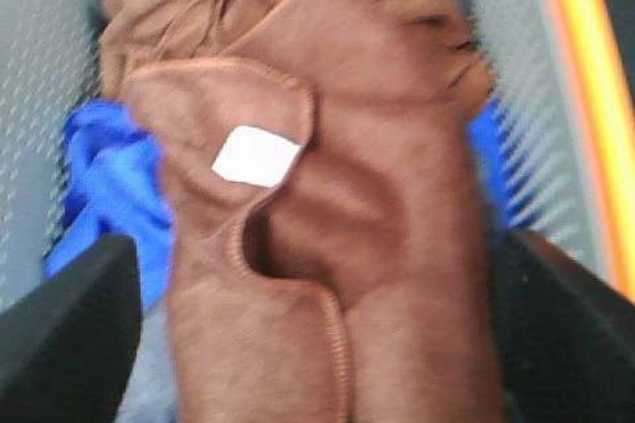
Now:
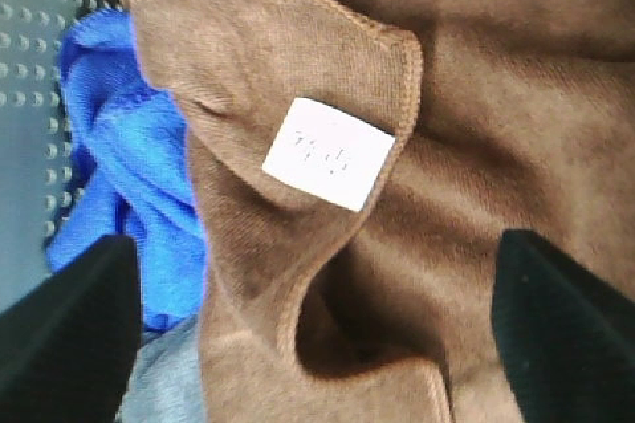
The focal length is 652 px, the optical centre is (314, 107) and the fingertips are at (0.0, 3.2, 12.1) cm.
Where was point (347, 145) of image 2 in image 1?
[268, 150]
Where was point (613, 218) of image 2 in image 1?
[428, 192]
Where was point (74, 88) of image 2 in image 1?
[76, 143]
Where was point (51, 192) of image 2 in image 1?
[47, 224]
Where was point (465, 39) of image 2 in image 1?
[338, 101]
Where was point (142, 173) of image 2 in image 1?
[125, 192]
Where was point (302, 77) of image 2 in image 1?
[238, 118]
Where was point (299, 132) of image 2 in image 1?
[237, 144]
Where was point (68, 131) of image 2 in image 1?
[63, 182]
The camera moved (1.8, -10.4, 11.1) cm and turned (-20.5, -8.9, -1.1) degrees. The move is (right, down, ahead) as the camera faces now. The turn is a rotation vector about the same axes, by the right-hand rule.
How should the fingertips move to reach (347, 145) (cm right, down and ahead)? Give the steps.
Match in image 1: (268, 150)
Lens distortion: small
Without the rotation = (268, 150) rotated by (20.5, 8.9, 1.1) degrees = (372, -89)
Shift in y = -89 - 145 = -234 px
Pixels from centre = -89 - 107 = -196 px
Depth = (focal length · move down - pixels from centre · move ahead) / shift = (652 · (-10.4) - (-196) · 11.1) / (-234) = (-6780.8 - (-2175.6)) / (-234) = -4605.2 / (-234) = 19.7 cm
Right of the camera = (x - centre x) · depth / focal length = (347 - 314) · 19.7 / 652 = 1.0 cm
Down from the camera = (y - centre y) · depth / focal length = (145 - 107) · 19.7 / 652 = 1.1 cm
From the fingertips = (right, down, depth) - fingertips = (1.0, 1.1, 19.7) - (0.0, 3.2, 12.1) = (1.0, -2.1, 7.6) cm
Is that point where the fingertips would close? no
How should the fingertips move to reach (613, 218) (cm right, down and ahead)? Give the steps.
Match in image 1: (428, 192)
Lens distortion: small
Without the rotation = (428, 192) rotated by (20.5, 8.9, 1.1) degrees = (541, -43)
Shift in y = -43 - 218 = -261 px
Pixels from centre = -43 - 107 = -150 px
Depth = (focal length · move down - pixels from centre · move ahead) / shift = (652 · (-10.4) - (-150) · 11.1) / (-261) = (-6780.8 - (-1665)) / (-261) = -5115.8 / (-261) = 19.6 cm
Right of the camera = (x - centre x) · depth / focal length = (613 - 314) · 19.6 / 652 = 9.0 cm
Down from the camera = (y - centre y) · depth / focal length = (218 - 107) · 19.6 / 652 = 3.3 cm
From the fingertips = (right, down, depth) - fingertips = (9.0, 3.3, 19.6) - (0.0, 3.2, 12.1) = (9.0, 0.1, 7.5) cm
Is that point where the fingertips would close? no
